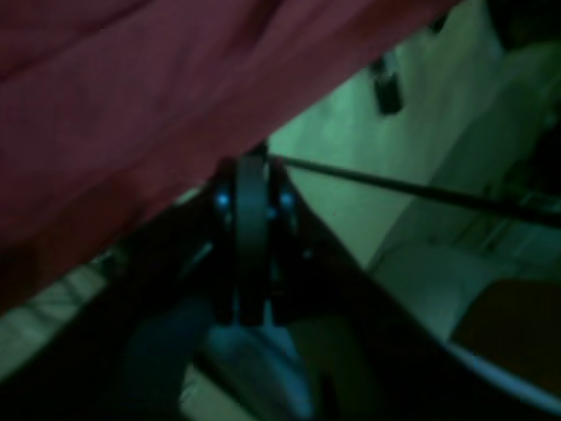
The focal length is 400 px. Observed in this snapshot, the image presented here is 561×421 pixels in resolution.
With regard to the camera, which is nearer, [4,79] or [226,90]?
[4,79]

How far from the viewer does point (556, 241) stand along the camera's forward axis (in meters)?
2.167

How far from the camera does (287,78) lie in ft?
0.501

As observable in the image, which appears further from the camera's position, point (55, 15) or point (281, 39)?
point (281, 39)

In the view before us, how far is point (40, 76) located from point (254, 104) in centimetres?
7.2

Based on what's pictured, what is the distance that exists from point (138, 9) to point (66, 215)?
0.067 metres

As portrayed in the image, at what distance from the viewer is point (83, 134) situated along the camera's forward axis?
11.5 cm

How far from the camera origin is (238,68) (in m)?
0.138

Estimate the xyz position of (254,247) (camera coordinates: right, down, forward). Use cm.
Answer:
(-0.6, 0.9, 9.1)

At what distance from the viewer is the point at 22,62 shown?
10.2cm

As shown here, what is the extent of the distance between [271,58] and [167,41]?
0.040m

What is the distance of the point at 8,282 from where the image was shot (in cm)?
11.4

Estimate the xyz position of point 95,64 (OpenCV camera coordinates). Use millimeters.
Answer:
(-55, -43, 112)

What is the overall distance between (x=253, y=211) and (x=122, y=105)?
61mm

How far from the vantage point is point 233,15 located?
0.432ft

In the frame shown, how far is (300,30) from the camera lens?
0.492ft

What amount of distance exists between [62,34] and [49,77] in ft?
0.042

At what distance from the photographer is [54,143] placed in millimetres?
111

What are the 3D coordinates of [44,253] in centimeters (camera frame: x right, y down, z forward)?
(-7.4, 1.4, 11.8)

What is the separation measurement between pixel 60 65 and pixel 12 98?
1.6 centimetres
